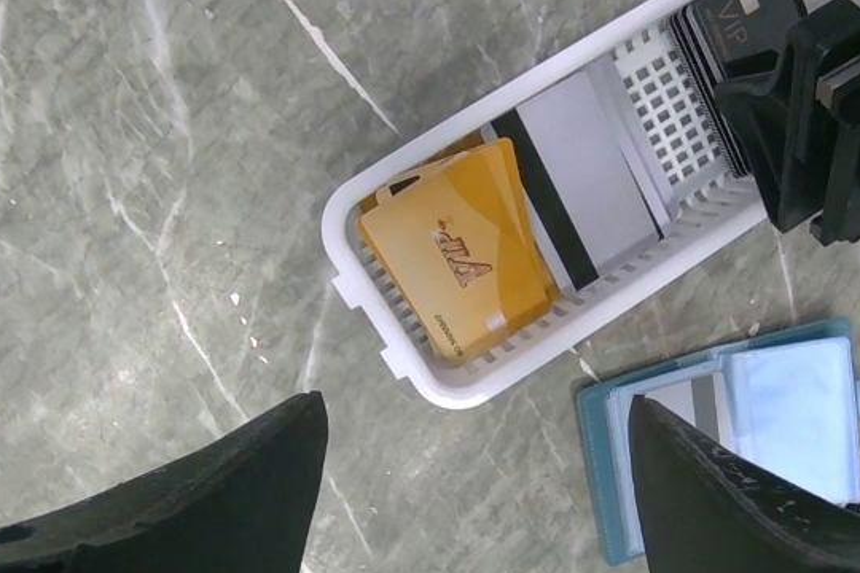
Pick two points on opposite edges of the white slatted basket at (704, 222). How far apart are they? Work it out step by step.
Actual size ≈ 10.8 cm
Edges: (560, 52), (695, 262)
Apparent size = √((695 − 560)² + (262 − 52)²) = 250 px
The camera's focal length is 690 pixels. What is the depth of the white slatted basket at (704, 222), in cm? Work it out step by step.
Depth = focal length × actual size / apparent size = 690 × 10.8 / 250 = 29.8 cm
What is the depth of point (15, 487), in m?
0.288
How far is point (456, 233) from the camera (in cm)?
28.3
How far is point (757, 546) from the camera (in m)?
0.075
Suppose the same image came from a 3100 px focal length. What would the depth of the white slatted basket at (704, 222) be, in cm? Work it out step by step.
Depth = focal length × actual size / apparent size = 3100 × 10.8 / 250 = 133.9 cm
